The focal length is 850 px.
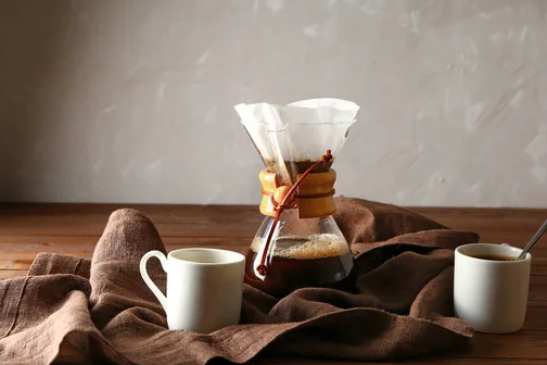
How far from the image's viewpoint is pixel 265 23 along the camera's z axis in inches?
77.8

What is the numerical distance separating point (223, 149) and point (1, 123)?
52cm

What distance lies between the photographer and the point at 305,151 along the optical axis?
102 cm

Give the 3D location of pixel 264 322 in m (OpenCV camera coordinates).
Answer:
(-0.01, 0.16, 0.96)

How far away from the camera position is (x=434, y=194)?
204 centimetres

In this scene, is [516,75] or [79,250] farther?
[516,75]

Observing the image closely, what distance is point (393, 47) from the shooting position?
6.49 ft

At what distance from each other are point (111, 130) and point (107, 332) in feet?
3.79

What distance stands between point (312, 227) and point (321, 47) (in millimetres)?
1013

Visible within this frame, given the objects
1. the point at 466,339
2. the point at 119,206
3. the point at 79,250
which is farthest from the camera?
the point at 119,206

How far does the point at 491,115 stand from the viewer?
2.00 meters

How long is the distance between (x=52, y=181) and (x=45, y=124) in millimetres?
137

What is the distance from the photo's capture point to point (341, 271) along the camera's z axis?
1042 millimetres

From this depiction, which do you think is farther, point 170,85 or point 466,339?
point 170,85

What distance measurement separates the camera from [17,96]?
78.2 inches

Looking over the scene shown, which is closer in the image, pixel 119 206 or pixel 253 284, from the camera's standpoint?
pixel 253 284

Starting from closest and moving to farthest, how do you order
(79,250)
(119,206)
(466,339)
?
(466,339) < (79,250) < (119,206)

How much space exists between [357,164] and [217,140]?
0.34 meters

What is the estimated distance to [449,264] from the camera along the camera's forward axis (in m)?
1.13

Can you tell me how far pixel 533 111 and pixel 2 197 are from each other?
4.17 feet

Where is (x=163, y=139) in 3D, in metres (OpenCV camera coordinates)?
(-0.26, -0.10, 2.03)

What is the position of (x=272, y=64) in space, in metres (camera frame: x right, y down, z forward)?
(0.00, -0.27, 1.99)

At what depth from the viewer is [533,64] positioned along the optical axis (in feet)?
6.53
